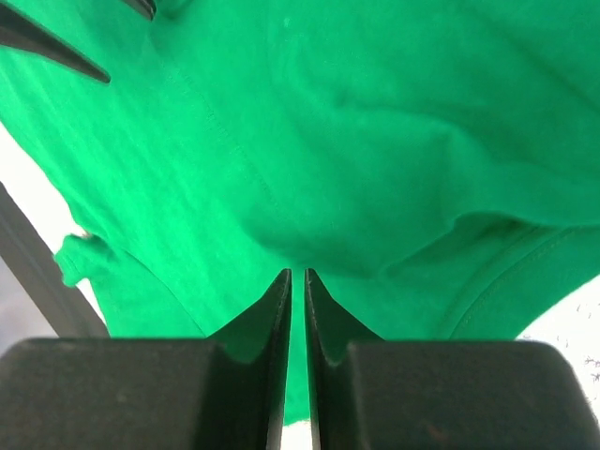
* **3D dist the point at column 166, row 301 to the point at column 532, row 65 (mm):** 258
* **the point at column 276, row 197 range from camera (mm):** 188
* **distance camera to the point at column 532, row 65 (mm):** 112
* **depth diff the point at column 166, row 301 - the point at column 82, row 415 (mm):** 244
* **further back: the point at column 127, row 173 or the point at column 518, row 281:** point at column 127, row 173
